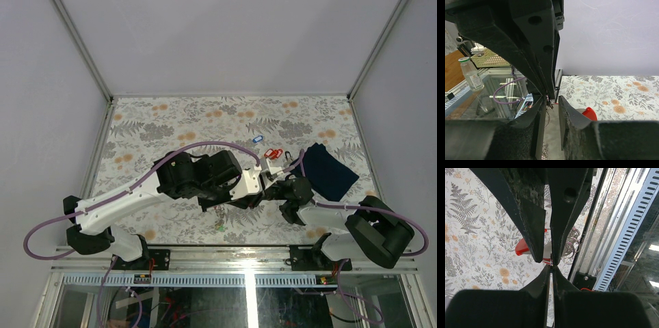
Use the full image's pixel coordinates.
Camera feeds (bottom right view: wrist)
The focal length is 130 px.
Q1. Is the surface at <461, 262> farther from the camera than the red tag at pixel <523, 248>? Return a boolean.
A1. True

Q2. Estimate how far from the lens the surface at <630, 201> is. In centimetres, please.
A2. ~32.3 centimetres.

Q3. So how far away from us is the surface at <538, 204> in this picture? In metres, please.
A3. ~0.107 metres.

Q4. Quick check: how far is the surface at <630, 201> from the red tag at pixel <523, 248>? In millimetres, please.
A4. ~303 millimetres.

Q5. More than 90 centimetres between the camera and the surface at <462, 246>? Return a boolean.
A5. False

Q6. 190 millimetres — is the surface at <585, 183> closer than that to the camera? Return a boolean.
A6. True

